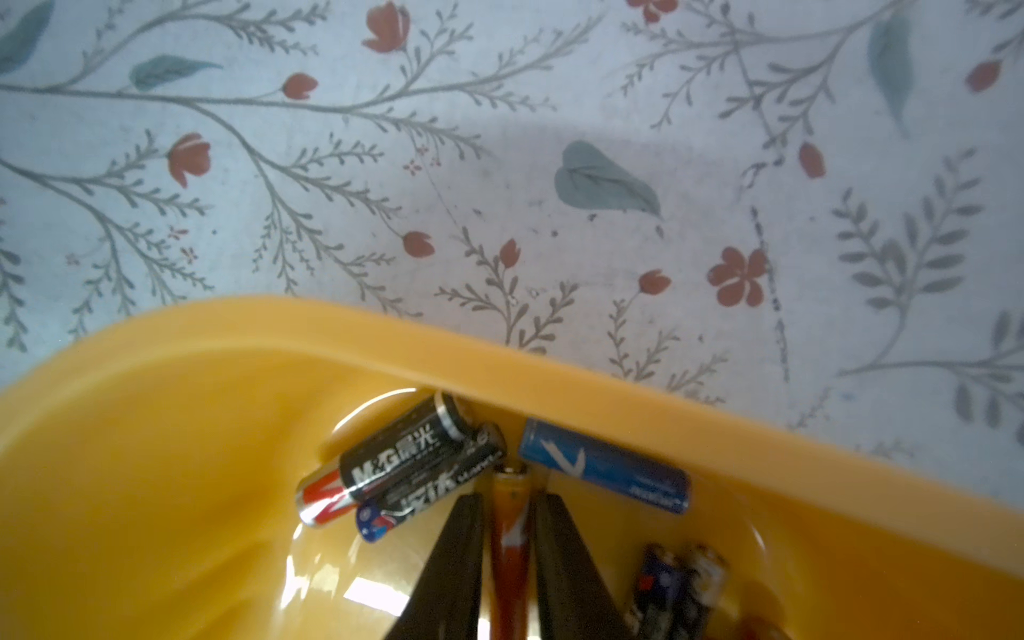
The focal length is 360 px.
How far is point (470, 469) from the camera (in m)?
0.093
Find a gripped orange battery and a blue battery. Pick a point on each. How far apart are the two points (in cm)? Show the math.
Gripped orange battery: pixel (508, 532), depth ≈ 8.8 cm
Blue battery: pixel (604, 465), depth ≈ 9.1 cm
Gap across the image ≈ 2.8 cm
Depth gap = 9.1 − 8.8 = 0.3 cm
Distance = √(gap across the image² + depth gap²) = √(2.8² + 0.3²) = 2.8 cm
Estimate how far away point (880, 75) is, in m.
0.103
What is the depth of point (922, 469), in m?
0.096
